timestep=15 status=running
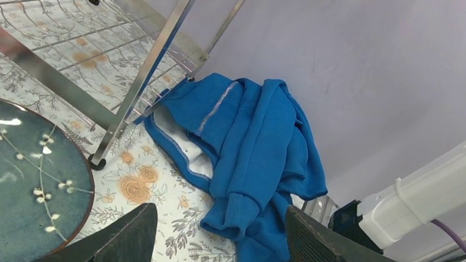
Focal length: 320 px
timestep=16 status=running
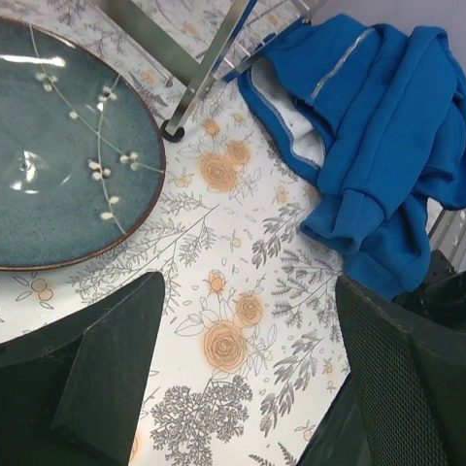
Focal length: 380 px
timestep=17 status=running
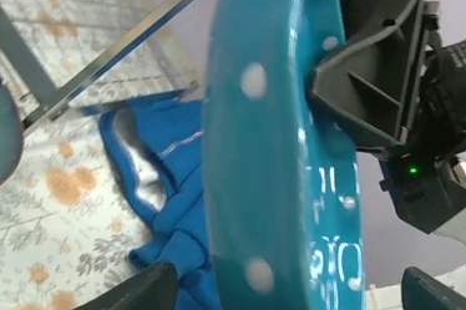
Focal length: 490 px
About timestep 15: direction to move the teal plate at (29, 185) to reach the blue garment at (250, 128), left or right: right
